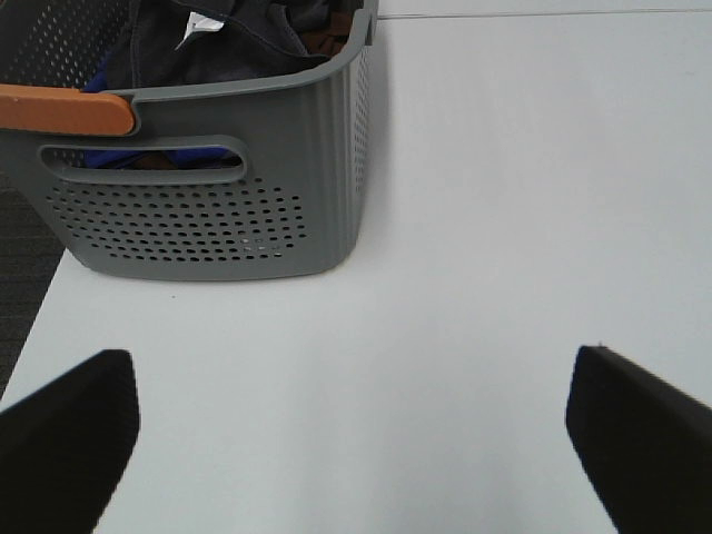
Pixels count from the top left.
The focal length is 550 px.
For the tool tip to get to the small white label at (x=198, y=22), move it 0.11 meters to the left, 0.08 meters up and 0.35 meters forward.
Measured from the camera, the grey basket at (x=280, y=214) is 0.37 meters away.
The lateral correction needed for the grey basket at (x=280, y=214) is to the left.
